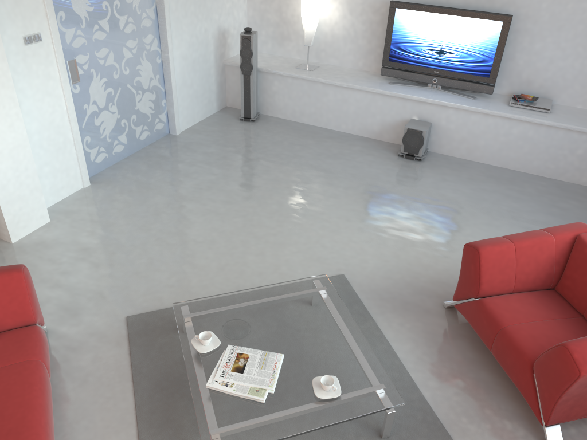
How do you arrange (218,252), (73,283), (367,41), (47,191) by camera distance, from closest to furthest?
1. (73,283)
2. (218,252)
3. (47,191)
4. (367,41)

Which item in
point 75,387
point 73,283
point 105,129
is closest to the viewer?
point 75,387

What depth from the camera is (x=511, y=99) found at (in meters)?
5.79

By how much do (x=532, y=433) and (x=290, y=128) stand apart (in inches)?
183

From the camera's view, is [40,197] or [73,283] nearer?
[73,283]

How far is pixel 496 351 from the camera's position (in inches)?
125

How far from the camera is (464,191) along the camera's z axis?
5383 millimetres

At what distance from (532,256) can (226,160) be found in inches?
137

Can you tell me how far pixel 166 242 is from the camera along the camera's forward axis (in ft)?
14.5

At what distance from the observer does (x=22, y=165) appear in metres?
4.21

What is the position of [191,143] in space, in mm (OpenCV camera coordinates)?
(-1234, -923, 6129)

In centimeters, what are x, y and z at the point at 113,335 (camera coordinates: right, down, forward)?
(-124, 79, 350)

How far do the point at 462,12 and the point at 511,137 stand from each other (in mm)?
1490

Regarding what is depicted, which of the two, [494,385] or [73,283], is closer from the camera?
[494,385]

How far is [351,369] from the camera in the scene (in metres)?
2.95

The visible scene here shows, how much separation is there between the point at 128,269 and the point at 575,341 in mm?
3160

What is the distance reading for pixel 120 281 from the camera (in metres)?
3.97

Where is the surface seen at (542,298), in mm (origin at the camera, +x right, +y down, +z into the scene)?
(1669, 530, 3415)

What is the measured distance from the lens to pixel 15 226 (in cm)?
430

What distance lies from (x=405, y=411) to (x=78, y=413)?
1937mm

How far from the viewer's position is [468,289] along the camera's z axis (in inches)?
136

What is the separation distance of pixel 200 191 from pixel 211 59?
2.28m
